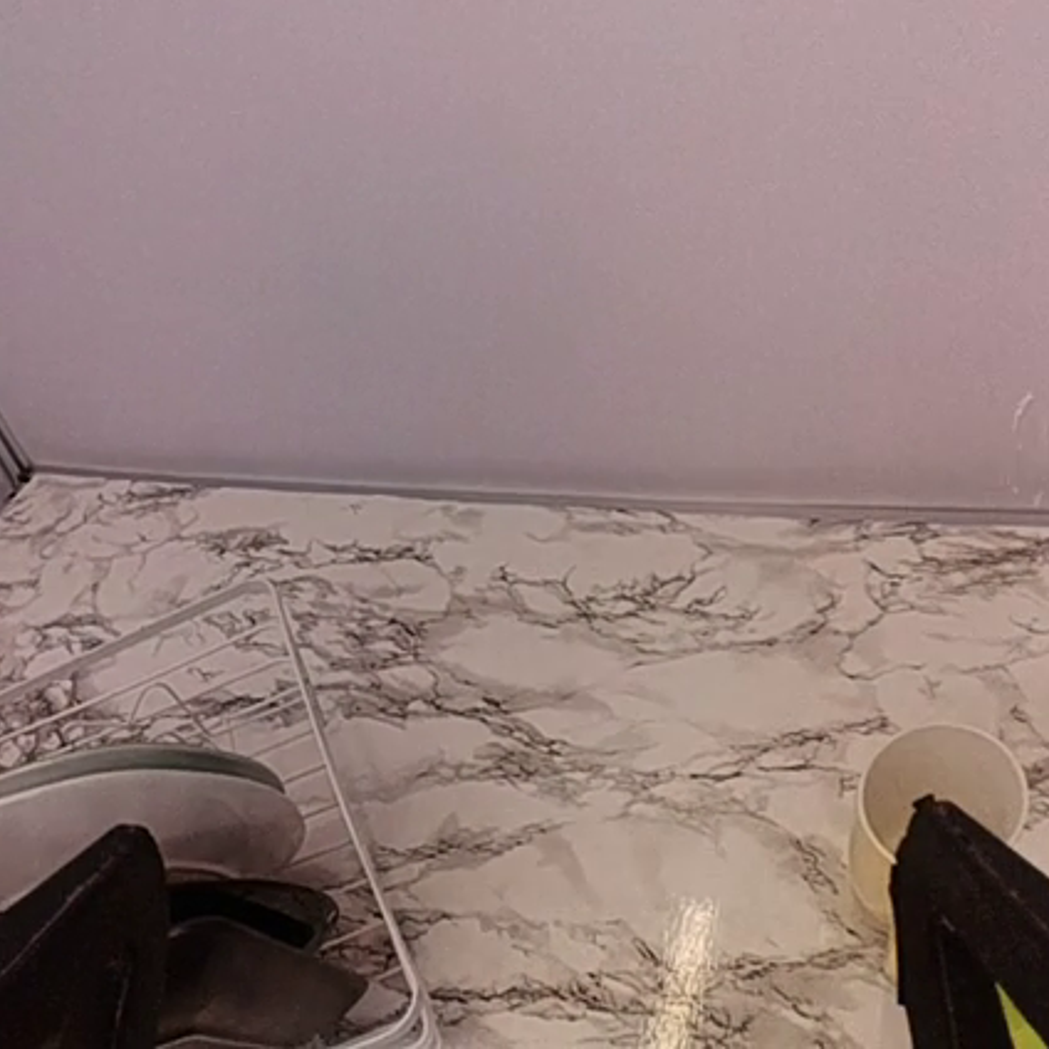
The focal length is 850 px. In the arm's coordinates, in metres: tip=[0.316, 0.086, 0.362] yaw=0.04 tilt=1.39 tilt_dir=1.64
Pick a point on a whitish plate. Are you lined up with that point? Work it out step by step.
Whitish plate: pixel (221, 815)
Going straight down, the gripper lands: below the image
Gap right in the image ≈ -0.177 m
Gap up in the image ≈ 0.138 m
Image right, in the arm's axes = (cos(yaw), sin(yaw)) = (cos(0.04), sin(0.04)) = (0.999, 0.040)
Image up, in the arm's axes = (-sin(yaw), cos(yaw)) = (-0.040, 0.999)
Move = gap right × image right + gap up × image up = -0.177 × (0.999, 0.040) + 0.138 × (-0.040, 0.999) = (-0.182, 0.131) m
Goal = tip + move = (0.316, 0.086) + (-0.182, 0.131) = (0.134, 0.217) m
Distance to move = √((-0.182)² + 0.131²) = 0.224 m
Lined up (within 0.02 m)? 0.224 ≥ 0.02, so no
